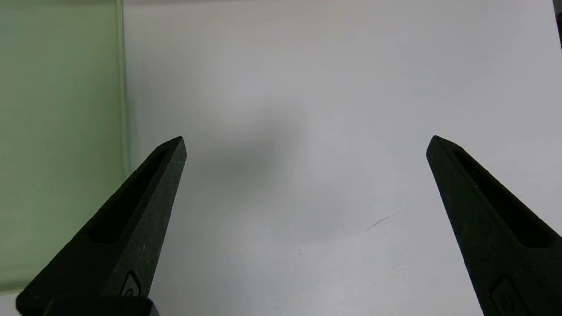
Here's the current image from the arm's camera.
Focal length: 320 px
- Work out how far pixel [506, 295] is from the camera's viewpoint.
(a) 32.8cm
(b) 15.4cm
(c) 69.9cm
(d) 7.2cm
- (d)
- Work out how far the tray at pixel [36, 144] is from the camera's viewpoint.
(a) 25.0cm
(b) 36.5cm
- (a)
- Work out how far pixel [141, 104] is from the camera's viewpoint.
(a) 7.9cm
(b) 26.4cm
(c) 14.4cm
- (b)
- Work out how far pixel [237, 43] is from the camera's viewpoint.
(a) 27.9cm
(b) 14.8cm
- (a)
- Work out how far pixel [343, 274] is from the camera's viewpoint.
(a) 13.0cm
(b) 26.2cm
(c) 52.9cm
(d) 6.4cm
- (b)
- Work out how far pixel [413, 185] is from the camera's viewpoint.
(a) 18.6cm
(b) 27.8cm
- (b)
